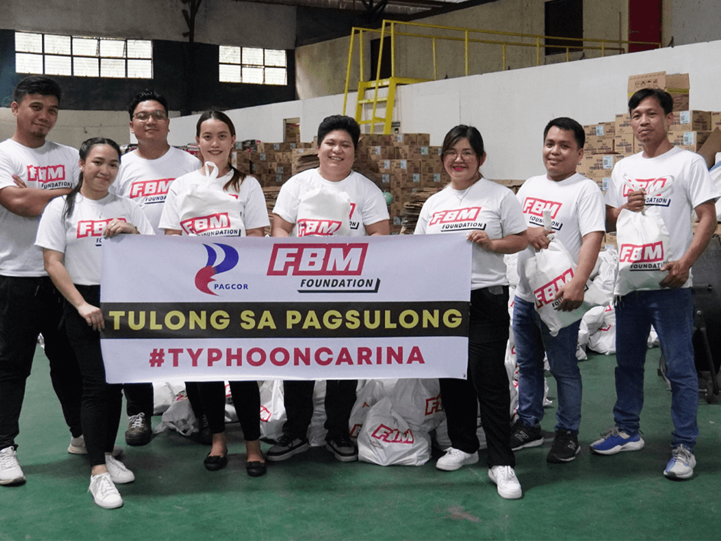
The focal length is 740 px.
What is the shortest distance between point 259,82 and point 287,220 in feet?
64.2

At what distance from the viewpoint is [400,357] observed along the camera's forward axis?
335cm

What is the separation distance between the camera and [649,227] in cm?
337

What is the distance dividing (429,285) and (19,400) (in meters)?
1.97

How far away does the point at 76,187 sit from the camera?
319cm

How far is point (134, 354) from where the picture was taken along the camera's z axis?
10.5 ft

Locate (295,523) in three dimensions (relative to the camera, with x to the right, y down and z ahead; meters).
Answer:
(-0.26, 1.00, 2.93)

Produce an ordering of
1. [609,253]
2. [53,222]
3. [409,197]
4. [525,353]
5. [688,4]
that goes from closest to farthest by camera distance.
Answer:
[53,222] → [525,353] → [609,253] → [409,197] → [688,4]

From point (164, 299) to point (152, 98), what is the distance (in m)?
1.12

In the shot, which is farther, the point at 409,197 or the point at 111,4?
the point at 111,4

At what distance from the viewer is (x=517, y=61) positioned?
17755mm

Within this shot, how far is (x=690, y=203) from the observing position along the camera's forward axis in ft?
11.3

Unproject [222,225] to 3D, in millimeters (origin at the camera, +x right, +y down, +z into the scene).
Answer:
(-625, -204, 3364)

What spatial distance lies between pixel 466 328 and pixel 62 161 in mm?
2027

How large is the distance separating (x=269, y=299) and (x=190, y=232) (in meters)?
0.49

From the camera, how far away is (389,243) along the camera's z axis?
130 inches

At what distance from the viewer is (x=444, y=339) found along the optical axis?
3.31 meters

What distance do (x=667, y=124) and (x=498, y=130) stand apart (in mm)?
7771

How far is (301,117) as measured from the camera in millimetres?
15220

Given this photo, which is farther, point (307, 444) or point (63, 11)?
point (63, 11)

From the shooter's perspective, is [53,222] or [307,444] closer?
[53,222]

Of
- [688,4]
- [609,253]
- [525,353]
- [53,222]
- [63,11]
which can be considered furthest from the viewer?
[63,11]

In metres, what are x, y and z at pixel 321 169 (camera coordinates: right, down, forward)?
(-0.18, -0.48, 3.50)
